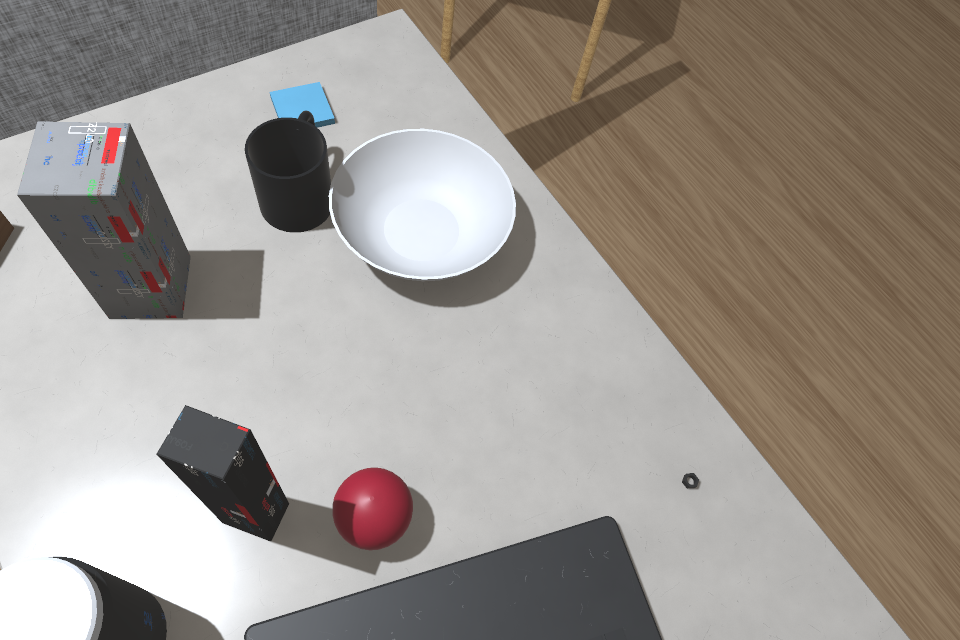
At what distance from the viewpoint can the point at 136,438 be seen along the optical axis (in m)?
0.631

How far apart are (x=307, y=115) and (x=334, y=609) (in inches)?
18.66

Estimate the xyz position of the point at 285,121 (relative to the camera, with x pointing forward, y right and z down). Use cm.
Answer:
(70.9, -19.4, -19.8)

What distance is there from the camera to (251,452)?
0.466m

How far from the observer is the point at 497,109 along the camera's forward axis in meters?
1.919

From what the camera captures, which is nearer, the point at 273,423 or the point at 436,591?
the point at 436,591

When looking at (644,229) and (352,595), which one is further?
(644,229)

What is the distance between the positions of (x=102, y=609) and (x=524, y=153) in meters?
1.581

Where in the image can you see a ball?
(372, 508)

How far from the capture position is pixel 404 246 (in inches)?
29.60

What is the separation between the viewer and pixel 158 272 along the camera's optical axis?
617 mm

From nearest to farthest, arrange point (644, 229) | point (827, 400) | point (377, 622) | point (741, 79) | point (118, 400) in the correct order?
point (377, 622), point (118, 400), point (827, 400), point (644, 229), point (741, 79)

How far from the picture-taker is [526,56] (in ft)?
6.652

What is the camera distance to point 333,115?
2.727ft

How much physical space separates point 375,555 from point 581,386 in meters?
0.252

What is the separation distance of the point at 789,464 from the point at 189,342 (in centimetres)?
130.1

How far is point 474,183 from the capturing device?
0.774m

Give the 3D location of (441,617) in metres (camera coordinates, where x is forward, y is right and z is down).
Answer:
(0.578, -0.031, 0.242)

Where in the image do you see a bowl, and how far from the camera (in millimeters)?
[422, 204], 780 millimeters
